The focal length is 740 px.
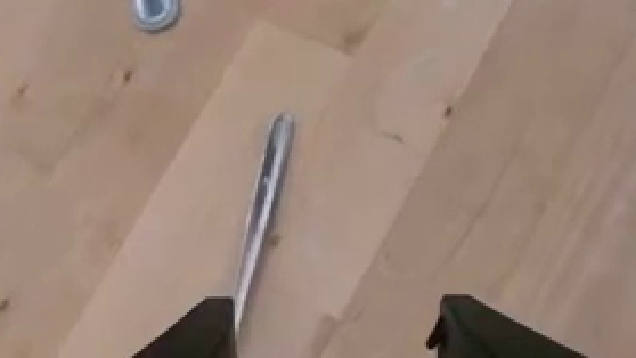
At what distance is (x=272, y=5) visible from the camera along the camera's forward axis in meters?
0.323

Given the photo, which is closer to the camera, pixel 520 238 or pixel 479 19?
pixel 520 238

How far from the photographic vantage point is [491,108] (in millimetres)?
294

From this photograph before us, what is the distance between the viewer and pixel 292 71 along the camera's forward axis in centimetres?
31.1

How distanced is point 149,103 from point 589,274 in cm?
18.9

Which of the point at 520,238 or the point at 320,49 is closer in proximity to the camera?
the point at 520,238

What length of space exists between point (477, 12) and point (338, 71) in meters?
0.061

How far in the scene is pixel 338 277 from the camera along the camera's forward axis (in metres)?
0.282

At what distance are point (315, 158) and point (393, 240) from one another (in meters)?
0.046

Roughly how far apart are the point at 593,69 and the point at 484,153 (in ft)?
0.174

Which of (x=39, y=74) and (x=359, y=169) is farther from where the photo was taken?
(x=39, y=74)

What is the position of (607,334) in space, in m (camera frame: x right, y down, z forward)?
(0.100, 0.054, 0.262)

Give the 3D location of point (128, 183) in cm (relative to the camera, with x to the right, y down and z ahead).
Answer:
(-8.0, 0.2, 30.7)

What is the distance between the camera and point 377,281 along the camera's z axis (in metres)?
0.280

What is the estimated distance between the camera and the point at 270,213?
293 millimetres

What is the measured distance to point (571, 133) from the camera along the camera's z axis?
11.26 inches

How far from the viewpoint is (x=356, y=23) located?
0.314 metres

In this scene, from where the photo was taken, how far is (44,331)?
292 mm

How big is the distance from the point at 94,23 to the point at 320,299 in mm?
164

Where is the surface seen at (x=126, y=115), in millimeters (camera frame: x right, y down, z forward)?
(-84, -28, 317)

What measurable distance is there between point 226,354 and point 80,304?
0.222m
